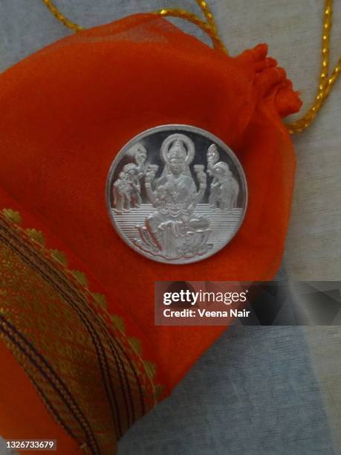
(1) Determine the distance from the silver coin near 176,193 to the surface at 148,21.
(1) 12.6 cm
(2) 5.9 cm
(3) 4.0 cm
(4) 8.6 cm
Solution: 3
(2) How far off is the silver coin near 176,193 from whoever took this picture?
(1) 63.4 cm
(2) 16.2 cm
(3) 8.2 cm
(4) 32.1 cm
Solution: 2
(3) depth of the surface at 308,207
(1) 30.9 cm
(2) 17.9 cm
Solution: 2
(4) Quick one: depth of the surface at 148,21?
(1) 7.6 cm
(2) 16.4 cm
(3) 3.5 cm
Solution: 2
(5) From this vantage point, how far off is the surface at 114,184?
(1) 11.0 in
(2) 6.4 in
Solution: 2
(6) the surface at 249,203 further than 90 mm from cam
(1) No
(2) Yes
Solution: 2
